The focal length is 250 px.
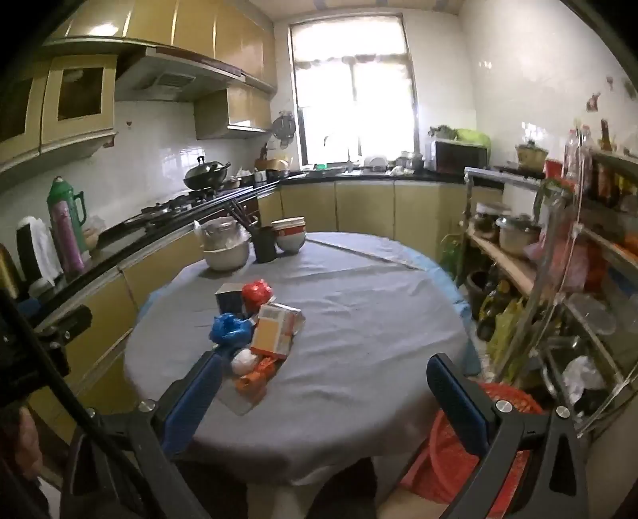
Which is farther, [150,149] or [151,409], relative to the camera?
[150,149]

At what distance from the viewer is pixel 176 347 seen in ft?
1.421

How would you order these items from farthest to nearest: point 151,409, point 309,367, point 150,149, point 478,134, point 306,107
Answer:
point 306,107
point 478,134
point 150,149
point 309,367
point 151,409

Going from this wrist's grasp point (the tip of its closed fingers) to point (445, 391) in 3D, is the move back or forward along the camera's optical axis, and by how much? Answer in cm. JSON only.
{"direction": "back", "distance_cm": 4.2}

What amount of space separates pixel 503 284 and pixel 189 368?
1.050 meters

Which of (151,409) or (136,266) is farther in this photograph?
(136,266)

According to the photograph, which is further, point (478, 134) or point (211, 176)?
point (478, 134)

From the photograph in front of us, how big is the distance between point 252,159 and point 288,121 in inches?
20.71

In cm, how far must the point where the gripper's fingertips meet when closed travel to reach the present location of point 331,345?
30.9

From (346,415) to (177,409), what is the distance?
0.912ft

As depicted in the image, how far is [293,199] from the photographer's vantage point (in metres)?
1.752

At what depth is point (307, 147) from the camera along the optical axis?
2.121m

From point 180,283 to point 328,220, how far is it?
1248mm

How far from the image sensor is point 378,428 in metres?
0.270

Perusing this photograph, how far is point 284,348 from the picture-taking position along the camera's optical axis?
39.1 cm

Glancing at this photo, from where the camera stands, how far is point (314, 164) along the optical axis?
2187mm

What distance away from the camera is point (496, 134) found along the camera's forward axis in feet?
4.268

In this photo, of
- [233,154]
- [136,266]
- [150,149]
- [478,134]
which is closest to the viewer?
[136,266]

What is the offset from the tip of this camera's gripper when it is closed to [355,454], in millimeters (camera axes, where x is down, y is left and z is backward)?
(176, -40, -115)

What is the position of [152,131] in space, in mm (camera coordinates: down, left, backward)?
(-985, 1118, -1099)

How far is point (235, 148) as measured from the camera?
2134 millimetres

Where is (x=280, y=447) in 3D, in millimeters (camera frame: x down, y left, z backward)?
(209, 52, -254)

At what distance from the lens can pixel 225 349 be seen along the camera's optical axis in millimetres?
349

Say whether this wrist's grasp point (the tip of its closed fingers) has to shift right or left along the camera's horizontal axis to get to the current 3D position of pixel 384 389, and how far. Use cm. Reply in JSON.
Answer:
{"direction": "right", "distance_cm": 8.9}

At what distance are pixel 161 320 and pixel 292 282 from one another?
37.1 cm

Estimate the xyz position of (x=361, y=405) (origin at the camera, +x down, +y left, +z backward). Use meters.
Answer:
(0.173, -0.055, -0.306)

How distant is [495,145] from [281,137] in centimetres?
191.4
